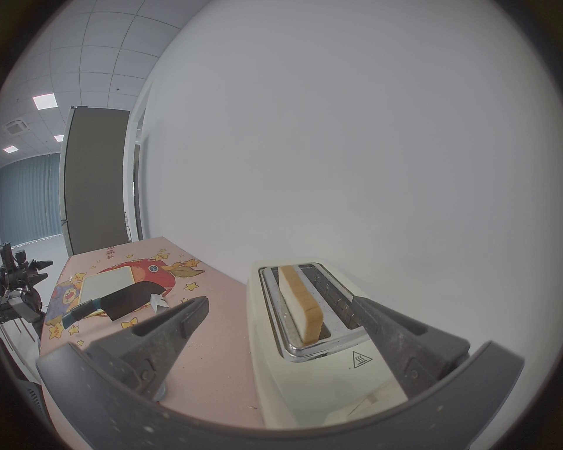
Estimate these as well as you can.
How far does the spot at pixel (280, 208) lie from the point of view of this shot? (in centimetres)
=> 31.8 centimetres
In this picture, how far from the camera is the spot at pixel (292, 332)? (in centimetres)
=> 10.3 centimetres
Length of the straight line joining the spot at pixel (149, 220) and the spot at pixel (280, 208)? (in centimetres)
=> 120.2 centimetres
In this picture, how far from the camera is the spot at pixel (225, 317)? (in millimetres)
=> 288 millimetres
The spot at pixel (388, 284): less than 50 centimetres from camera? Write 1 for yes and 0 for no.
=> 1
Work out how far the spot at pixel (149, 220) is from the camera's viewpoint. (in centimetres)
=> 94.9 centimetres
